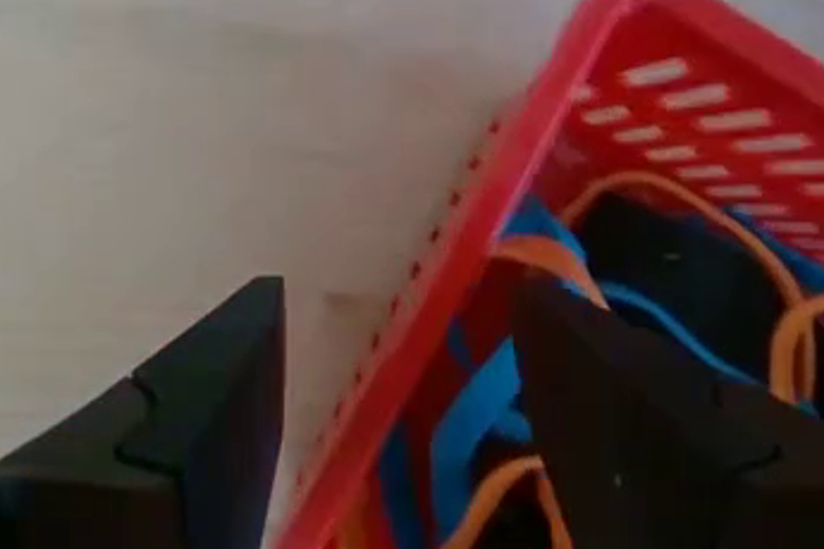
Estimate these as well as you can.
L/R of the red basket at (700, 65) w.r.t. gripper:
right
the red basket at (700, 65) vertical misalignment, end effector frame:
3 centimetres up
